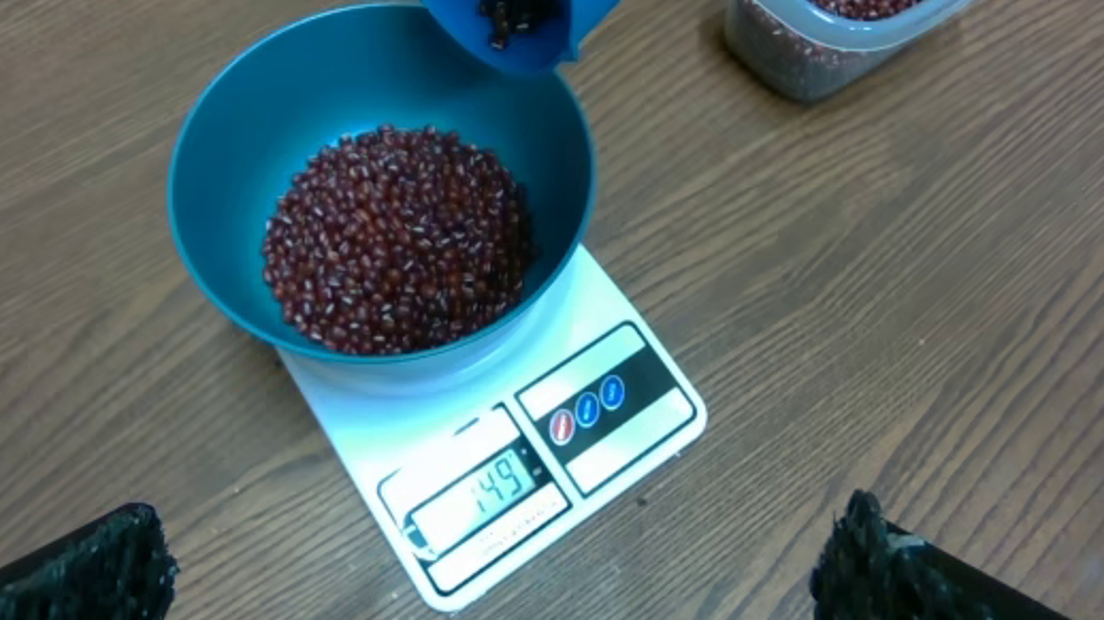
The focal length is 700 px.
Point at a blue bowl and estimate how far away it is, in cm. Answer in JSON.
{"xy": [361, 71], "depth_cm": 32.5}
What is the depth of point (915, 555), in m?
0.079
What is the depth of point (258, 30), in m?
0.436
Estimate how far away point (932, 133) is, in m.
0.406
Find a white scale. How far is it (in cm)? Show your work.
Pixel: (493, 448)
Edge pixels: (358, 489), (645, 322)
Size in the image = √((645 − 358)² + (489 − 322)²) = 332 px
Physical size ≈ 15.2 cm
Distance from the camera = focal length × physical size ÷ size in the image = 700 × 15.2 ÷ 332 = 32.0 cm
